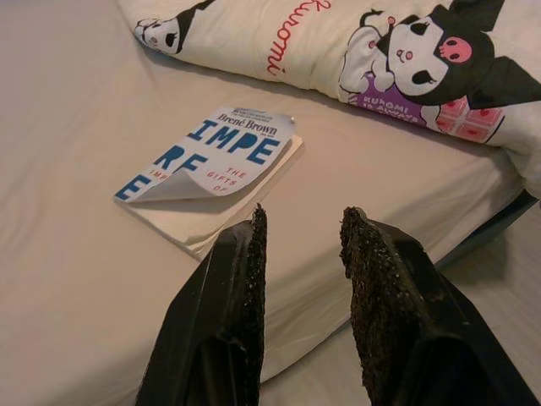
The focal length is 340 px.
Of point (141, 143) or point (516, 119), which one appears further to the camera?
point (141, 143)

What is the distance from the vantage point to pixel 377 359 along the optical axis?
7.5 centimetres

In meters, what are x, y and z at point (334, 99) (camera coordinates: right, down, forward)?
(0.090, -0.144, 0.496)

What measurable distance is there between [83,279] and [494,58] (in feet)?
1.640

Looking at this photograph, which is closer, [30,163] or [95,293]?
[95,293]

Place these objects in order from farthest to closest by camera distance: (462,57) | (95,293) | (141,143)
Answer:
1. (141,143)
2. (462,57)
3. (95,293)

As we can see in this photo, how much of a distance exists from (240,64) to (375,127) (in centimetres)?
21.4

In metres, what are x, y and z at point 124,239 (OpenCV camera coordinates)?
(-0.157, 0.043, 0.368)

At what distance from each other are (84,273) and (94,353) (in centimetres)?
8.2

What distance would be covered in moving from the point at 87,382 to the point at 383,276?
0.320 metres

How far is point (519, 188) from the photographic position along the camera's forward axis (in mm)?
484

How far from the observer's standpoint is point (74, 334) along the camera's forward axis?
31.2 centimetres

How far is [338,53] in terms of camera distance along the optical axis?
17.11 inches

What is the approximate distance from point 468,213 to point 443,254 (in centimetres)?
7.7

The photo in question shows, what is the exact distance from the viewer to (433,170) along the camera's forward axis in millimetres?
412

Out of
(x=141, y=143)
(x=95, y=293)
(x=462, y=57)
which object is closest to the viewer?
(x=95, y=293)

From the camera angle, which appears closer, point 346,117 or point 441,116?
point 441,116

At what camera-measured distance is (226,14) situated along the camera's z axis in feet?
1.604

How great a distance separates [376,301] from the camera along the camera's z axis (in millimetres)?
76

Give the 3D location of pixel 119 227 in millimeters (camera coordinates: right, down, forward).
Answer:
(-167, 31, 378)

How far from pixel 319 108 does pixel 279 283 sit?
0.261 meters

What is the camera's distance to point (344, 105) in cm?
48.7

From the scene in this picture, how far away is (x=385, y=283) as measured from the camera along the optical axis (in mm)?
70
